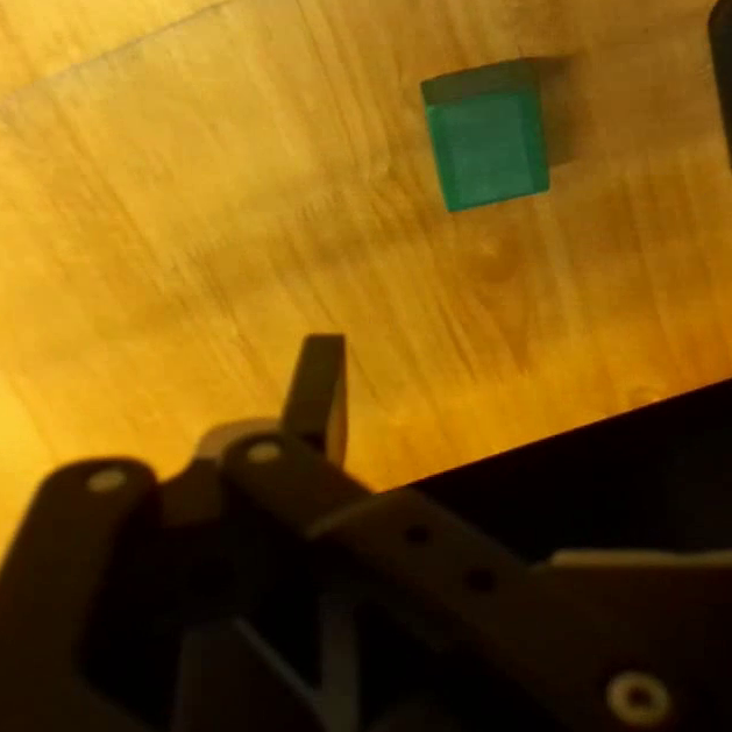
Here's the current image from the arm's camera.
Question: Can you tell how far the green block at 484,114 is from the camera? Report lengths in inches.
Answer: 11.0 in.

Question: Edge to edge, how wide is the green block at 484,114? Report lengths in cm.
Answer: 3.7 cm.

